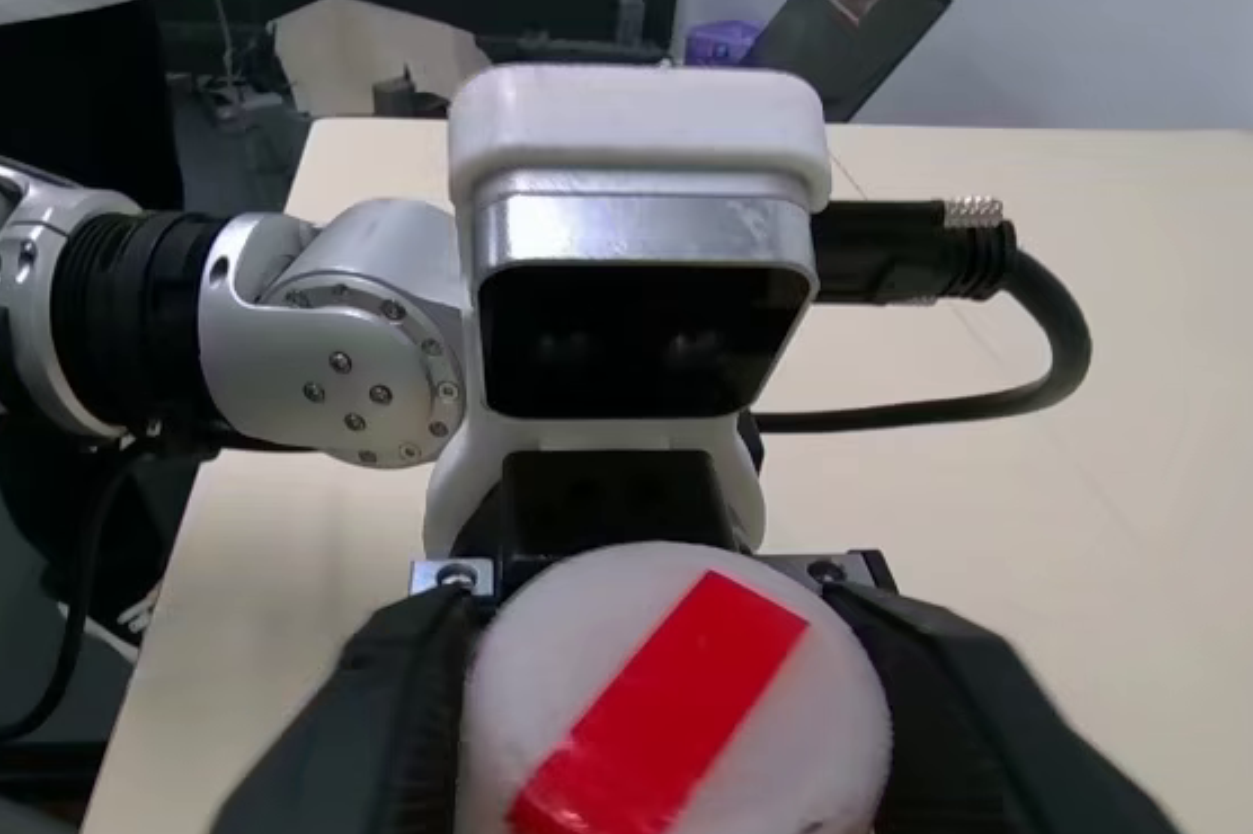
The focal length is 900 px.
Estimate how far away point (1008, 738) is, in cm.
6.7
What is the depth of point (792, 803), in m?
0.073
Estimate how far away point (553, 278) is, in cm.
10.0
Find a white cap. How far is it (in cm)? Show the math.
Location: (677, 722)
Edges: (467, 761), (889, 761)
Size in pixels = 889 - 467 = 422 px
Real size: about 3.7 cm
Distance from the camera = focal length * real size / size in pixels = 900 * 3.7 / 422 = 7.9 cm
